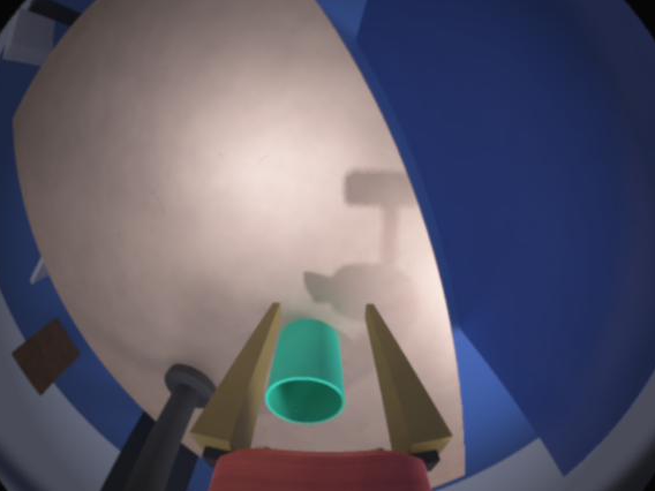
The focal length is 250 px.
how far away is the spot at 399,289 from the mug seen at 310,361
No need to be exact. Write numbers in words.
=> One hundred twenty-nine millimetres.
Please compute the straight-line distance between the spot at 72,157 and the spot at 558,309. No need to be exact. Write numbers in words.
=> Nine hundred seventy-two millimetres.
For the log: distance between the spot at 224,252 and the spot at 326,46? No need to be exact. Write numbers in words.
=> Two hundred forty-eight millimetres.
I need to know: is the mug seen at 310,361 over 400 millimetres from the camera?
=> No.
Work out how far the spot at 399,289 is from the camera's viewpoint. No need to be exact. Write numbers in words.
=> Two hundred seventy millimetres.
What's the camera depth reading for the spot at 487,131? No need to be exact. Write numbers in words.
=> Four hundred forty-two millimetres.
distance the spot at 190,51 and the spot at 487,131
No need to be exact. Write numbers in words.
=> Five hundred eighty-one millimetres.
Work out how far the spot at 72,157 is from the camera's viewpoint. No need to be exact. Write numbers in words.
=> Two hundred four millimetres.
